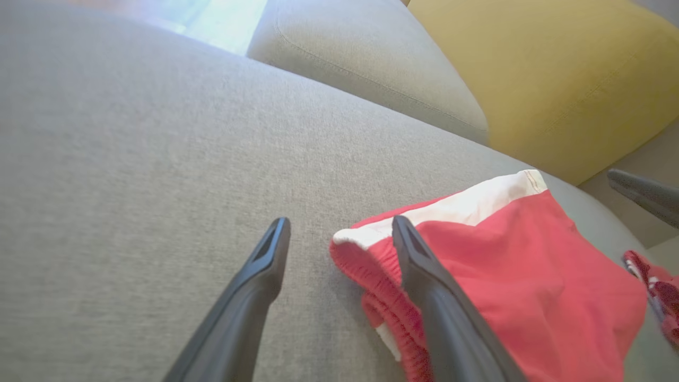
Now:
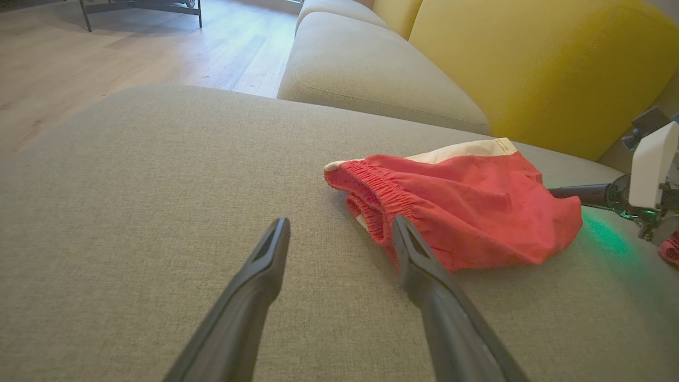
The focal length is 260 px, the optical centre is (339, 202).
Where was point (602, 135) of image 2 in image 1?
[594, 163]
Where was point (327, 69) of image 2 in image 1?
[320, 25]
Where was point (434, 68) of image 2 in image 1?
[437, 50]
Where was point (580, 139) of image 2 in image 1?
[573, 164]
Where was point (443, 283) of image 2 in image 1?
on the gripper
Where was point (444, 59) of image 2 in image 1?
[447, 41]
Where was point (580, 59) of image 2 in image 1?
[604, 82]
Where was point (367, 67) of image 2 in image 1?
[369, 33]
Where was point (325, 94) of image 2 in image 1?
[315, 60]
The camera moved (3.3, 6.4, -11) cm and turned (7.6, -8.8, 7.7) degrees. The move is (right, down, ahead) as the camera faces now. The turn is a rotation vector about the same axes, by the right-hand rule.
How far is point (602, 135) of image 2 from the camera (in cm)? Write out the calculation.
Match in image 1: (594, 163)
Lens distortion: too large to triangulate
Estimated depth: about 64.9 cm
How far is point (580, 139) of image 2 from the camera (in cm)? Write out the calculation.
Match in image 1: (573, 164)
Lens distortion: too large to triangulate
Estimated depth: about 65.9 cm
